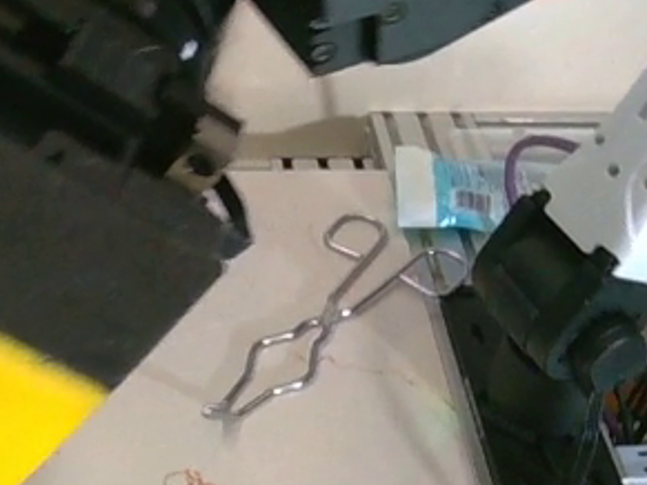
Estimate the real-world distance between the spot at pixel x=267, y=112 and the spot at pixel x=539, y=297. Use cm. 37.1 cm
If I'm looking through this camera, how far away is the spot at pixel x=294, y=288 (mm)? 604 mm
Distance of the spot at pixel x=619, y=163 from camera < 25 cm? no
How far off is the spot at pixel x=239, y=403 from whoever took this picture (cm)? 52.5 cm
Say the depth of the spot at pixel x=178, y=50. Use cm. 19.5 cm
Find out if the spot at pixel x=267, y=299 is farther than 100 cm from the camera no
